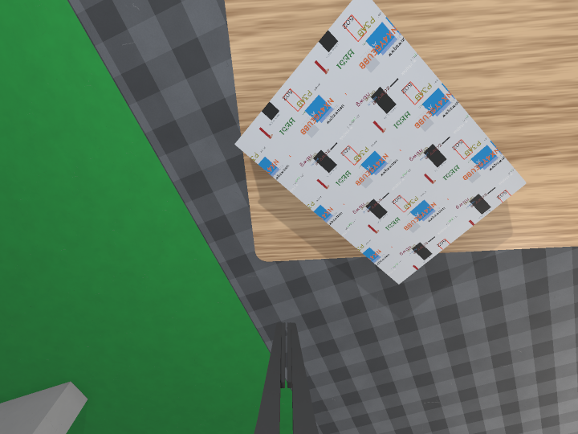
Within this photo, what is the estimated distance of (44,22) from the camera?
866 millimetres

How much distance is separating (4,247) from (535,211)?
5.083ft

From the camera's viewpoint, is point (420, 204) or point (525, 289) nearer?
point (420, 204)

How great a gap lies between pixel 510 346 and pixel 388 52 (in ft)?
1.08

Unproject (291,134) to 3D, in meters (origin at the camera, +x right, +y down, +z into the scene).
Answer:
(0.002, -0.057, 0.216)

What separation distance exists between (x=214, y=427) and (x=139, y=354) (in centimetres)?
57.2

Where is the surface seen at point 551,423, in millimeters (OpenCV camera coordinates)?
(323, 254, 386)

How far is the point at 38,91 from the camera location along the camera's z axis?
3.078 ft

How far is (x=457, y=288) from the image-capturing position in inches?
12.00

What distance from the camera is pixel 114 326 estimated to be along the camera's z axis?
1.31m

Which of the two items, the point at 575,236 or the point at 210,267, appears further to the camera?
the point at 210,267

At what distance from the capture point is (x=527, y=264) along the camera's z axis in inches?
11.56

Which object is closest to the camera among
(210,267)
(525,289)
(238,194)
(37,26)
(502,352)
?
(238,194)

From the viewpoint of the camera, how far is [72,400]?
1.42m

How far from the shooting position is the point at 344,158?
0.22 metres

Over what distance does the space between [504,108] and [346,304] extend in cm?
21.4

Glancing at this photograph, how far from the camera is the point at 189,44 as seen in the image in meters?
0.22
